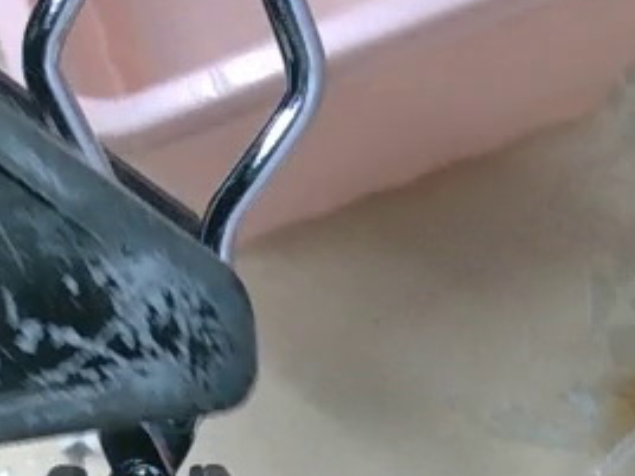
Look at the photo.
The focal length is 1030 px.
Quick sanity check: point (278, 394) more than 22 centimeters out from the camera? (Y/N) Y.
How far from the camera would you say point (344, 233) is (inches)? Approx. 16.1 inches.
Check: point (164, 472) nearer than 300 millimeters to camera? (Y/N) Y.
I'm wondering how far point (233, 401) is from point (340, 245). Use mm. Approx. 314 millimeters.
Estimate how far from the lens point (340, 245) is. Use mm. Approx. 407 millimeters.
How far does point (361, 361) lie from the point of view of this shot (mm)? Approx. 388 millimeters.
